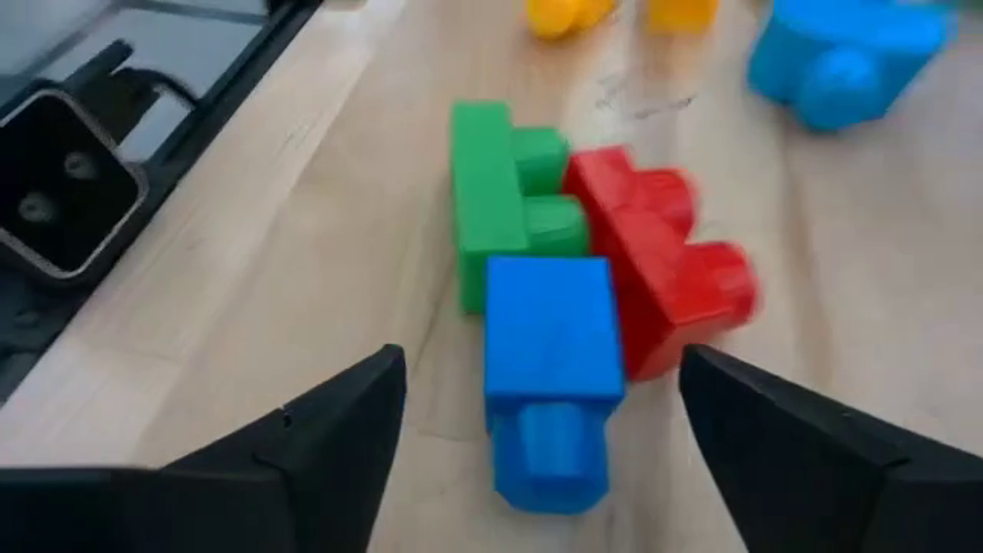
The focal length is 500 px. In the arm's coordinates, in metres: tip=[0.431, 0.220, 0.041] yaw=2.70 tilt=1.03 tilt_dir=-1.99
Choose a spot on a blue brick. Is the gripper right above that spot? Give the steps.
Blue brick: at (555, 370)
Where the gripper would land: (542, 368)
Gap right in the picture: about 0.002 m
Gap up in the picture: about 0.000 m
Picture right, in the arm's axes = (cos(yaw), sin(yaw)) = (cos(2.70), sin(2.70)) = (-0.904, 0.427)
Picture up, in the arm's axes = (-sin(yaw), cos(yaw)) = (-0.427, -0.904)
Move = gap right * picture right + gap up * picture up = 0.002 * (-0.904, 0.427) + 0.000 * (-0.427, -0.904) = (-0.002, 0.001) m
New position = tip + move = (0.431, 0.220) + (-0.002, 0.001) = (0.429, 0.221) m
Length of the move = sqrt((-0.002)^2 + 0.001^2) = 0.002 m
Lined up (within 0.02 m)? 0.002 < 0.02, so yes
